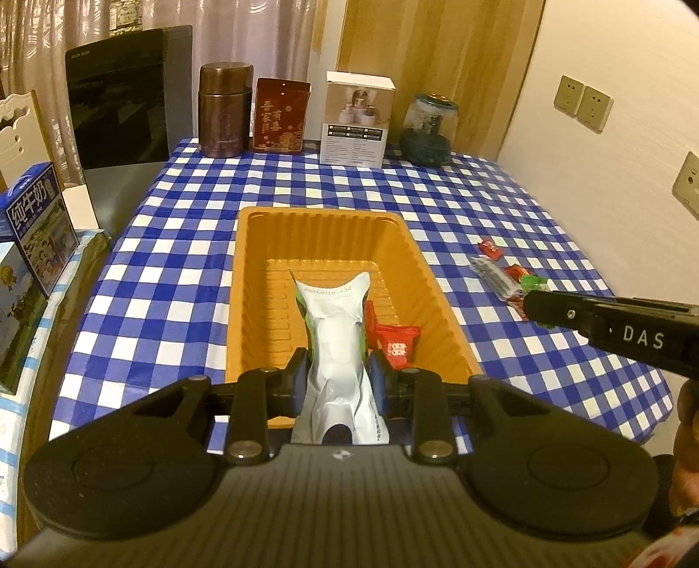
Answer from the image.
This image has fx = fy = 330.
Seen from the camera, point (451, 325) lies at a depth of 12 inches.
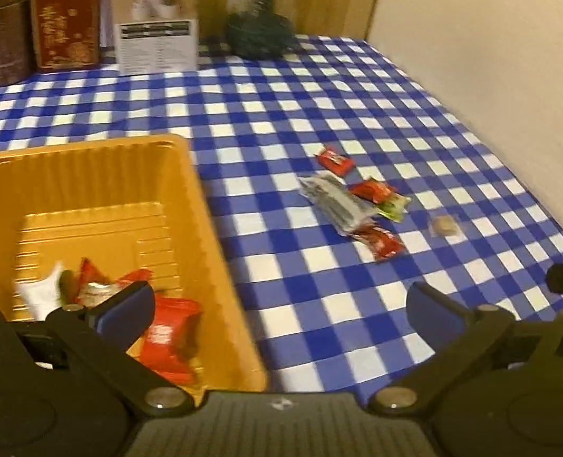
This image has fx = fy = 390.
Seen from the camera, point (443, 225) lies at a depth of 16 inches.
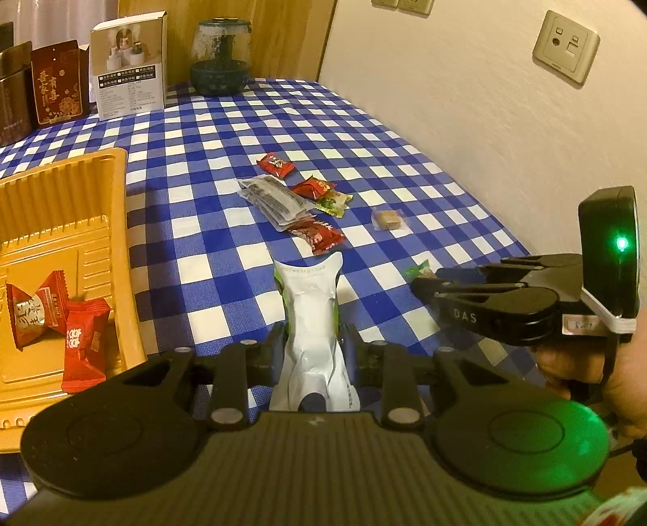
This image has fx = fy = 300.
Seen from the camera, point (521, 232) lies at a depth of 14 inches.
